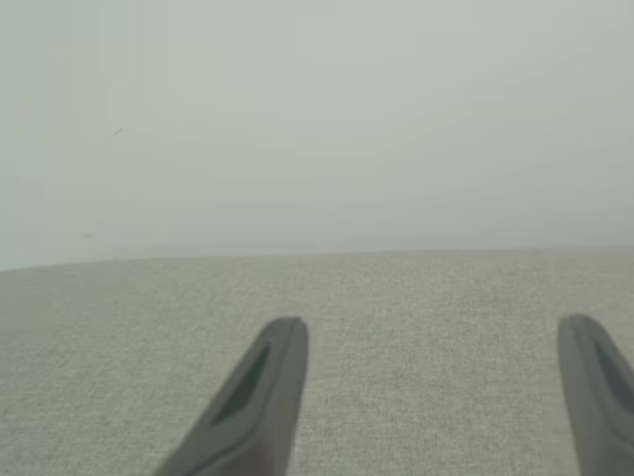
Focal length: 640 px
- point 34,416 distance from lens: 34 cm
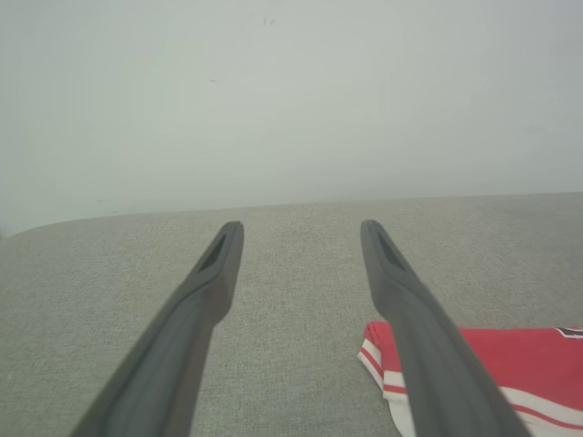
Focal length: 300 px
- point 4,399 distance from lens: 21 cm
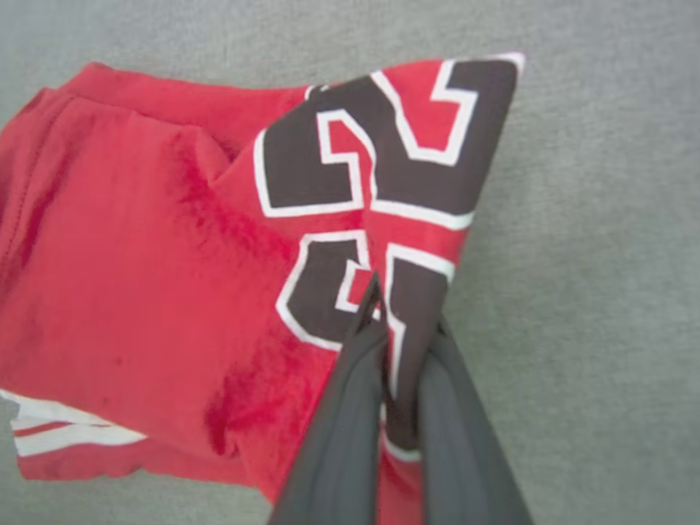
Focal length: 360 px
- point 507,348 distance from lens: 12 cm
